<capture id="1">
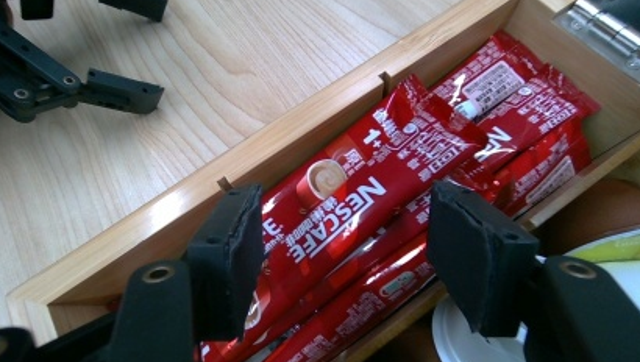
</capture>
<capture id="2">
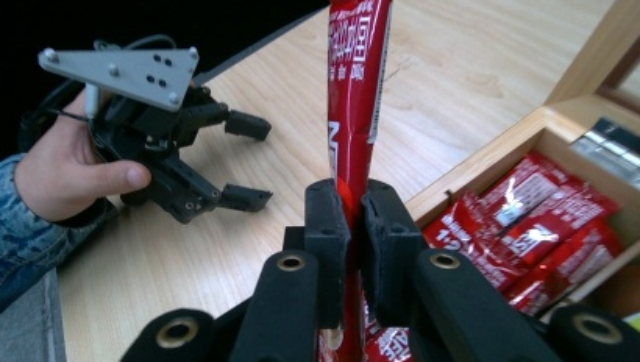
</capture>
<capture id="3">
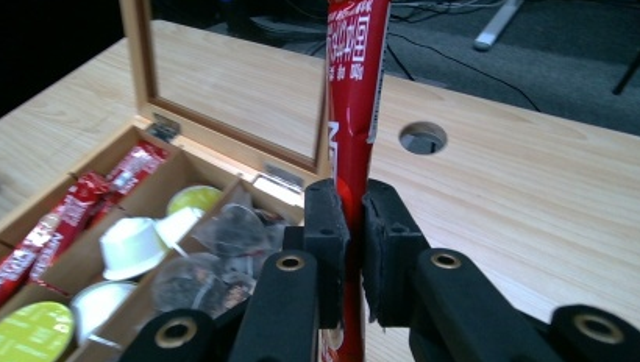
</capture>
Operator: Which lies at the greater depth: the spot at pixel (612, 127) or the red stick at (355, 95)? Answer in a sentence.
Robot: The more distant is the spot at pixel (612, 127).
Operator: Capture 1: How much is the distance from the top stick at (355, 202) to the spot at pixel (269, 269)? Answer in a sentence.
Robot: My estimate is 0.038 meters.
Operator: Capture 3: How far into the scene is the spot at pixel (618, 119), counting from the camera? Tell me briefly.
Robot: Maybe 1.168 meters.
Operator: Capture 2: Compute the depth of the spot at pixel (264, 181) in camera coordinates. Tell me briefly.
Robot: Approximately 0.306 meters.
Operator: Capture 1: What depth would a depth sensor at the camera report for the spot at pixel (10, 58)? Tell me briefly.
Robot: Looks like 0.166 meters.
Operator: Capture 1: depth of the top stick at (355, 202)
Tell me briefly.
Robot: Maybe 0.116 meters.
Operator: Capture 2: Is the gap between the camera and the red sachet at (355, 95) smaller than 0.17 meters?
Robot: yes
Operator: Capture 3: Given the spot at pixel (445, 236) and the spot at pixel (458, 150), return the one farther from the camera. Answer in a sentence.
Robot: It would be the spot at pixel (458, 150).
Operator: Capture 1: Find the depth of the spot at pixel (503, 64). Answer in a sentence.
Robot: It's about 0.143 meters away.
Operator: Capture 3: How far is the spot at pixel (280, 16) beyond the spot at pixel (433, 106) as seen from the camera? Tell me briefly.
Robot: About 1.322 meters.
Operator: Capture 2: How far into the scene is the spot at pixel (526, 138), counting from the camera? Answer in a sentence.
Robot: That's 0.185 meters.
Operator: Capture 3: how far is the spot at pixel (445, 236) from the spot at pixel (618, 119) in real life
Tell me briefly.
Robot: 1.300 meters
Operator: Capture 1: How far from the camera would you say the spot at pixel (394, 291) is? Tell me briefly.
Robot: 0.113 meters or so.
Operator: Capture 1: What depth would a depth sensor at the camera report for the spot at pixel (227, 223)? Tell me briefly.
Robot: 0.076 meters from the camera.
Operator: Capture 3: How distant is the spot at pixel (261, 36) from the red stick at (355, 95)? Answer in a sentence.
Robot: It comes to 1.793 meters.
